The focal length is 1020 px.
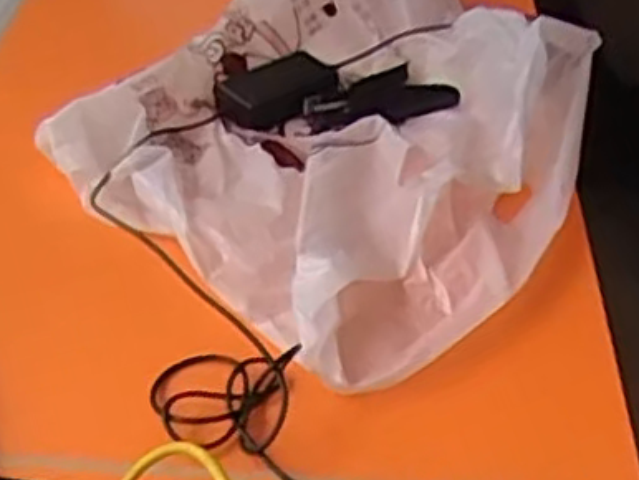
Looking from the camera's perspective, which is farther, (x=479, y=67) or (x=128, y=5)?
(x=128, y=5)

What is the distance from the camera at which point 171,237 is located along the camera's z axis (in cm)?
81.2

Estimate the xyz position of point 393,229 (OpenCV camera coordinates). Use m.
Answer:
(0.061, -0.009, 0.849)

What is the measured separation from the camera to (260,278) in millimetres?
788

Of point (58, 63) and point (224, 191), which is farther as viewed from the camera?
point (58, 63)

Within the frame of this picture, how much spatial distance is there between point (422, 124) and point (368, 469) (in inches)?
15.73

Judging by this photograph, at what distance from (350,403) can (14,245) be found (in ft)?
1.006

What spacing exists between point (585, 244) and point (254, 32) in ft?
1.384

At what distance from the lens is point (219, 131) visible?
94.8cm

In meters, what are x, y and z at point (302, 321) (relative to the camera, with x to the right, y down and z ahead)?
(-0.013, 0.060, 0.743)

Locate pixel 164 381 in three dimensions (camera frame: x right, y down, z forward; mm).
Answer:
(-108, 98, 706)

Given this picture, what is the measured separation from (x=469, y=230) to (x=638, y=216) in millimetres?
1236

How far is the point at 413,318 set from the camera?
31.19 inches

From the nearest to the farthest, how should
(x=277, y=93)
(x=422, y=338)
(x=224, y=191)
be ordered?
(x=422, y=338) < (x=224, y=191) < (x=277, y=93)

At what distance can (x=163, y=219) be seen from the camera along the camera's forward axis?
2.685 ft

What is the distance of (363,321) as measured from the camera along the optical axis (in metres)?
0.784

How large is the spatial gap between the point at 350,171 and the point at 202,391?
0.886 feet

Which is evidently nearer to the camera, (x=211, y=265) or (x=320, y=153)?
(x=211, y=265)

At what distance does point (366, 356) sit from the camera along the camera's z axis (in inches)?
29.63

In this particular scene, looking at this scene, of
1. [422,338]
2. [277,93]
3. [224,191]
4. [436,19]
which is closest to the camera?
[422,338]

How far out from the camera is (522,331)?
2.531 ft

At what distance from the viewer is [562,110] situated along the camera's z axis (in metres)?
1.010

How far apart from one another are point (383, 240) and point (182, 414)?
0.242 meters
